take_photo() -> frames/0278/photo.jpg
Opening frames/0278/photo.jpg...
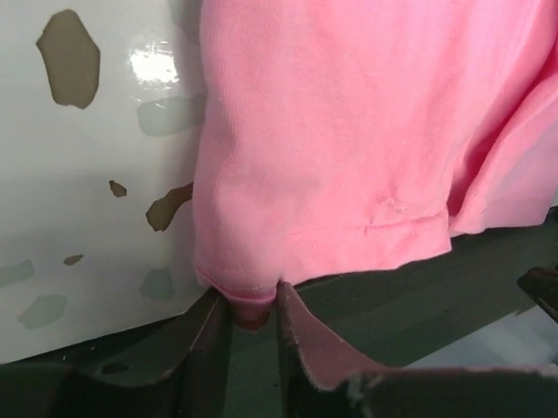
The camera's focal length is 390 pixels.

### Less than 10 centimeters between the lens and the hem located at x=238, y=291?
No.

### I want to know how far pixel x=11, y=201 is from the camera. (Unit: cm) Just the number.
9.4

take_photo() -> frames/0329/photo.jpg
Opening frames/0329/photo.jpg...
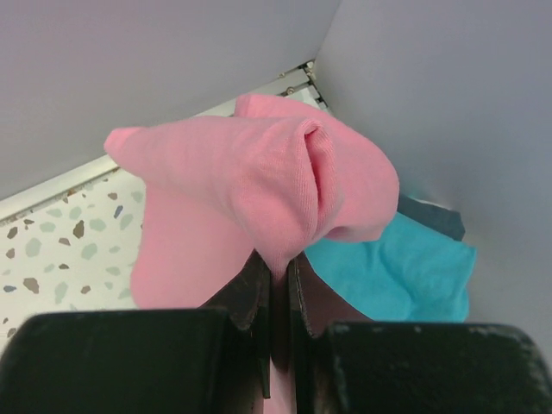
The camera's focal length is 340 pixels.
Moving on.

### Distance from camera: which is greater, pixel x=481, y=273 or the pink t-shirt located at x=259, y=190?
pixel x=481, y=273

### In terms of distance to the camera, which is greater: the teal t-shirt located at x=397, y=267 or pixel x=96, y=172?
pixel x=96, y=172

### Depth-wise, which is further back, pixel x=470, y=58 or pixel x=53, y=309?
pixel x=53, y=309

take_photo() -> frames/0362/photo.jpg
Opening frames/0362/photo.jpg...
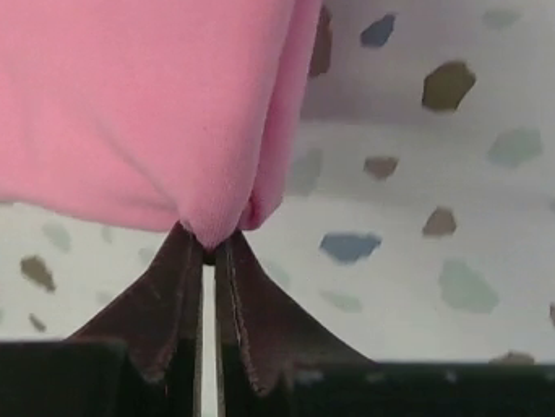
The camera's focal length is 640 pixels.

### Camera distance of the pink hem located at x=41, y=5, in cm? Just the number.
19.9

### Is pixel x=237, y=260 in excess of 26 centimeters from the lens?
No.

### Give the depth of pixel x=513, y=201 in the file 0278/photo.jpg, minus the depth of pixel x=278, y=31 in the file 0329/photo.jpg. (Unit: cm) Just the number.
-16.6

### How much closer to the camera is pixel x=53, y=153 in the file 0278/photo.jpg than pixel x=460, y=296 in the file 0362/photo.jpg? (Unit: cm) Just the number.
11.1

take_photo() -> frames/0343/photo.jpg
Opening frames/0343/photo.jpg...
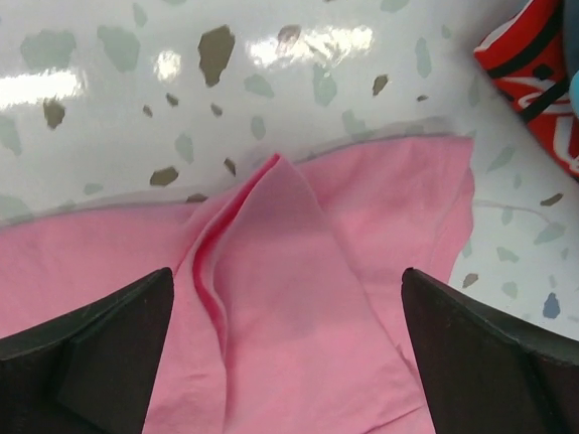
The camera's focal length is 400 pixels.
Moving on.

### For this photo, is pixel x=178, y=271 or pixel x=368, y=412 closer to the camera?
pixel x=178, y=271

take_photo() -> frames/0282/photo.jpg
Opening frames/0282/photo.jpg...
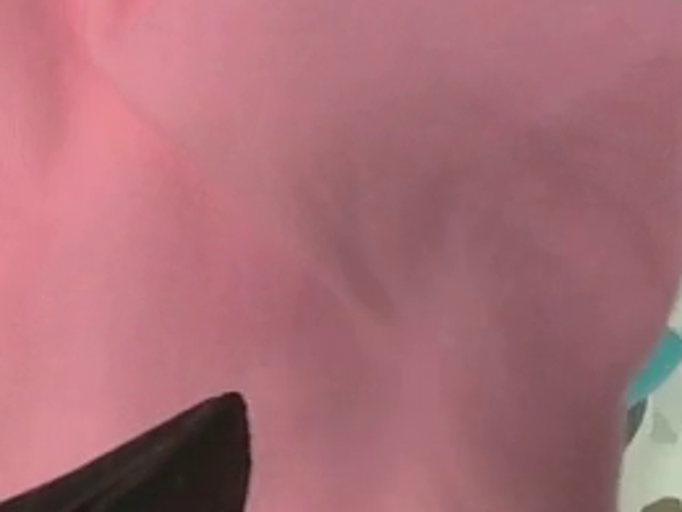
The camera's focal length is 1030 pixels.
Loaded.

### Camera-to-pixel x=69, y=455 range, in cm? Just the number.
19.8

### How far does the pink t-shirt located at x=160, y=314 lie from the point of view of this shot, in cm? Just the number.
20.3

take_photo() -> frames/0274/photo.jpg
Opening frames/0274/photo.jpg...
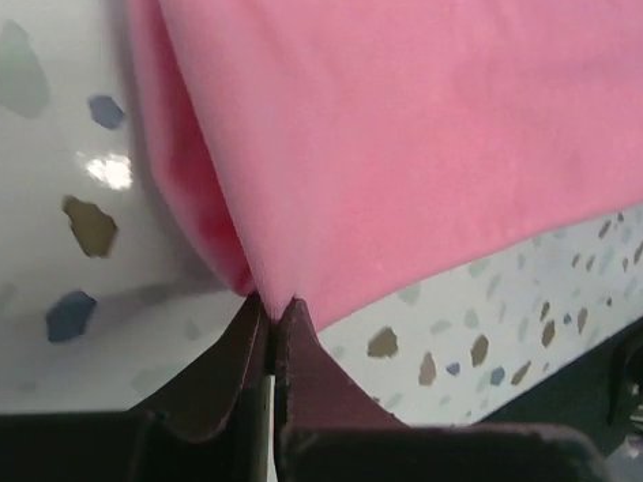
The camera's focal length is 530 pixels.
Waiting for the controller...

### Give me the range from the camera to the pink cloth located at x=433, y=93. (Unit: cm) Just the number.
18.3

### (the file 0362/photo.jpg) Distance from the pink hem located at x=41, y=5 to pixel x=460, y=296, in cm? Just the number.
16.2

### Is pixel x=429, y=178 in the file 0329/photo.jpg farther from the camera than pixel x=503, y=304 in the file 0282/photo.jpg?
Yes.

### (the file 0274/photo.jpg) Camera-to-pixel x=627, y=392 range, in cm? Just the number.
41.7

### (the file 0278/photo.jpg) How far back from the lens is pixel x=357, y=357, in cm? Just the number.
7.0

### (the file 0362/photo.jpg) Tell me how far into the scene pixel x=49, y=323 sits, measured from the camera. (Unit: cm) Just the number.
28.1

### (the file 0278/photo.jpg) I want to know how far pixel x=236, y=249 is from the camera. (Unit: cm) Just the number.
12.5

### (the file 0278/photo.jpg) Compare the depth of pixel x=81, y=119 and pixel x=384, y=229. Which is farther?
pixel x=384, y=229

